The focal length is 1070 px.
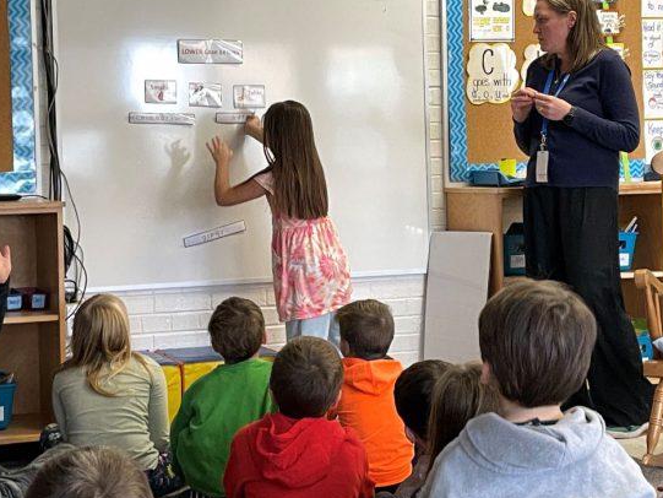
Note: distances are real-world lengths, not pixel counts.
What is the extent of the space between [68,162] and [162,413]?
1.33 metres

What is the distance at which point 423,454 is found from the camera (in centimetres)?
219

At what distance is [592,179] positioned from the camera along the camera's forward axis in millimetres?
4105

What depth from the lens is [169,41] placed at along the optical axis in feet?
14.7

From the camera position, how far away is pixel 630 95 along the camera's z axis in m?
4.04

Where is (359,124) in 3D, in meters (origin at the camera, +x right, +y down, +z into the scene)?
(0.13, -0.56, 4.82)

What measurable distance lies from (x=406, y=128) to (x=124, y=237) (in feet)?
4.51

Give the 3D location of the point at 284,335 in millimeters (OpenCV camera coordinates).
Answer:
(-206, 382, 4757)

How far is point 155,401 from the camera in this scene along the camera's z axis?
3.51m

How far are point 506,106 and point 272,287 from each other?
1.40 metres

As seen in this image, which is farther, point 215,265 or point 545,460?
point 215,265

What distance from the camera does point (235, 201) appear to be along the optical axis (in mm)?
4320

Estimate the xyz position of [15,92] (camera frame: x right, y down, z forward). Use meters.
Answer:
(-1.26, -0.62, 4.29)

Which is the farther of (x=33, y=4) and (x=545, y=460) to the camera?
(x=33, y=4)

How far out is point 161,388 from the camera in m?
3.49

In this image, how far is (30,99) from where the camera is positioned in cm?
431

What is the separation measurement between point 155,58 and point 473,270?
1649mm

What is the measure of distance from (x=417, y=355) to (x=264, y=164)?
1.16 metres

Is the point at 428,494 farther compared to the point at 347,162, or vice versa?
the point at 347,162

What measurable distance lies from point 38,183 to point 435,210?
1.79 meters

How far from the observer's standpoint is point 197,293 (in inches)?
182
